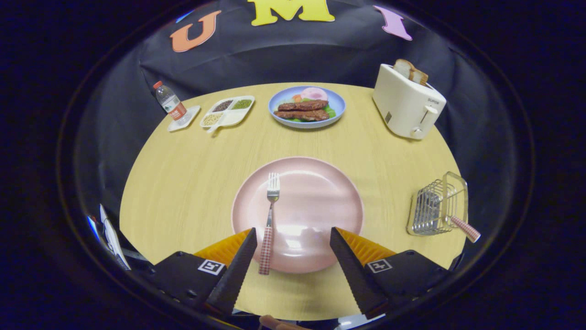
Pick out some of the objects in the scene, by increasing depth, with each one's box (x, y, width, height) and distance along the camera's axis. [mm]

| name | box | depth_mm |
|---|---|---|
| pink plate | [232, 157, 132, 116] | 240 |
| fork | [259, 172, 21, 103] | 251 |
| grilled meat | [274, 110, 56, 11] | 311 |
| grilled meat | [278, 100, 50, 11] | 327 |
| white divided tray | [200, 95, 55, 37] | 366 |
| blue plate | [268, 86, 78, 43] | 377 |
| white coaster | [168, 105, 33, 27] | 415 |

